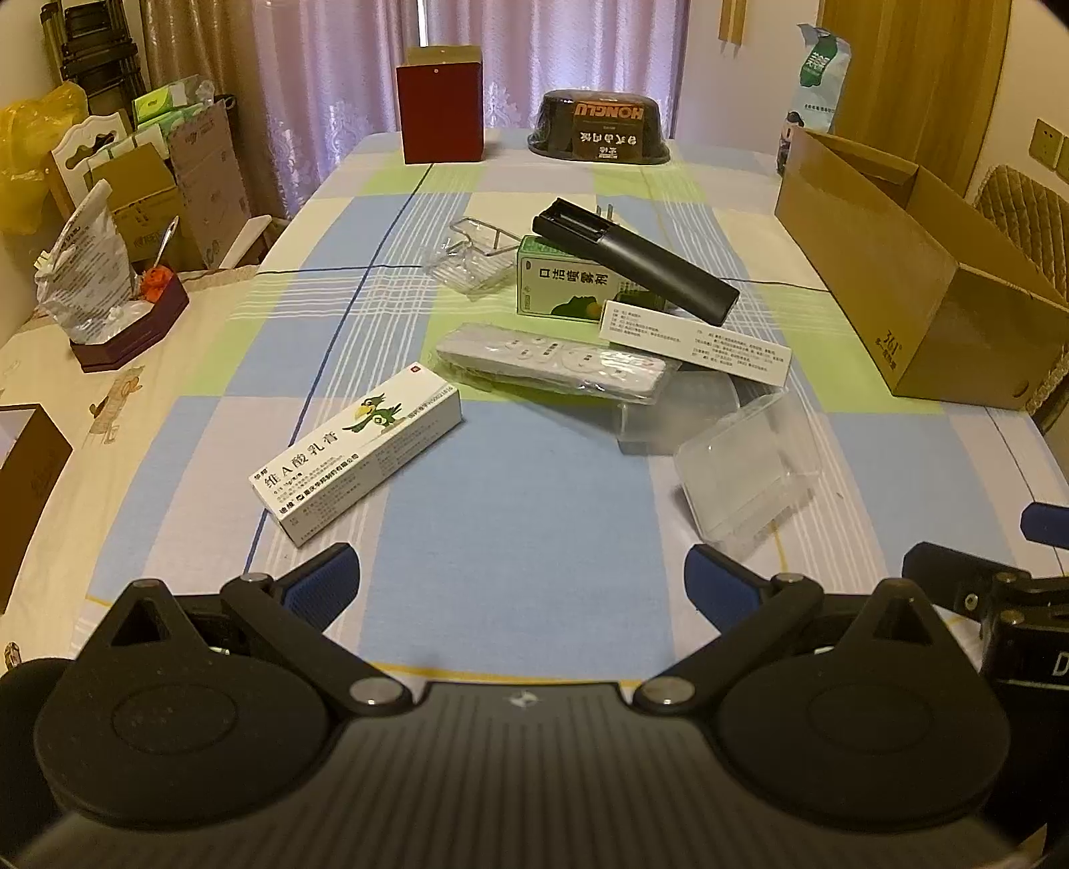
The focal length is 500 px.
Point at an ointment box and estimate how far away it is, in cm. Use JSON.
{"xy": [358, 455], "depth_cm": 25.1}
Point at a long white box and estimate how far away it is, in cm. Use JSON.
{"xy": [695, 341], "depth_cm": 28.2}
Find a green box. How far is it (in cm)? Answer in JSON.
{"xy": [568, 288], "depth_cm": 35.6}
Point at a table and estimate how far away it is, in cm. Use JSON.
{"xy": [508, 509], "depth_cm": 26.3}
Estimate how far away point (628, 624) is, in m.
0.220
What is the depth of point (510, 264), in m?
0.412
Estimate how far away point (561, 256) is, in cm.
33.8
